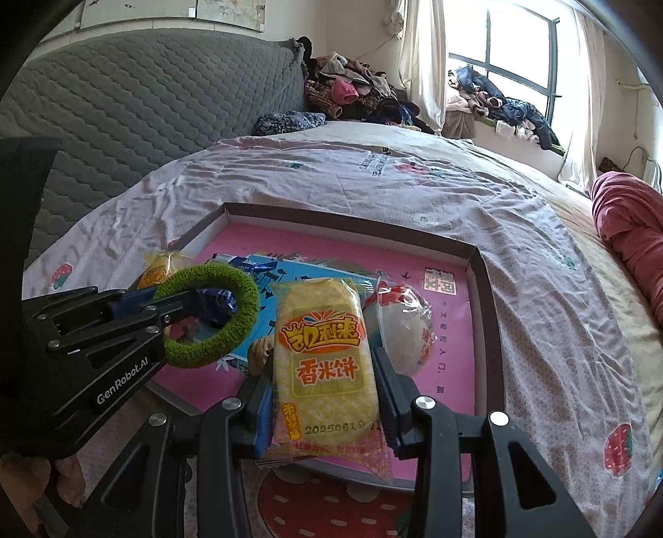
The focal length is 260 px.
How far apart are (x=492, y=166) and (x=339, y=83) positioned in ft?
3.603

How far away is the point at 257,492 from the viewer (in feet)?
0.357

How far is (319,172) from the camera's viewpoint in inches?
17.07

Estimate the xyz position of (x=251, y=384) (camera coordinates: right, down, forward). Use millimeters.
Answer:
(-29, 35, 86)

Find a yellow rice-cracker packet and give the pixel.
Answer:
(321,352)

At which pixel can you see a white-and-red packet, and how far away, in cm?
(404,327), 13.8 cm

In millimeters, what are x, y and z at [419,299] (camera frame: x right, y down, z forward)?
(56, 6, 151)

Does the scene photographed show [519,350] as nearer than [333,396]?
No

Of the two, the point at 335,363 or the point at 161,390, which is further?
the point at 161,390

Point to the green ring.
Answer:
(245,306)

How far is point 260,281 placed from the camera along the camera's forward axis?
22.8 centimetres

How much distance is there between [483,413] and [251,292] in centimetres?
17.2

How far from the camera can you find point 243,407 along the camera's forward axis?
0.073m

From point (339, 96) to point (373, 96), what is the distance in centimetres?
26.1

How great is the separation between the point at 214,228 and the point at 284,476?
270mm

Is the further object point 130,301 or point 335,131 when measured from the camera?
point 335,131

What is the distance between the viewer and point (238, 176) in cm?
42.0

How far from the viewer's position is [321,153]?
527 millimetres

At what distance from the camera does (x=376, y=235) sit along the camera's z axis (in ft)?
0.863

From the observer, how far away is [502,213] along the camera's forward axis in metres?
0.351
